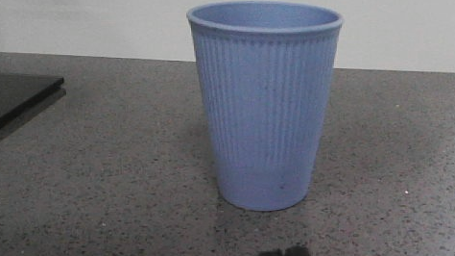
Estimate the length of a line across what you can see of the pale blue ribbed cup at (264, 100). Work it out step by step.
Physical size ≈ 12.2 cm
Edge pixels: (264, 2), (264, 210)
Apparent size = 210 - 2 = 208 px
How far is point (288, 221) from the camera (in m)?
0.27
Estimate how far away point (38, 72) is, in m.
0.49
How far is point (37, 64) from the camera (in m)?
0.51
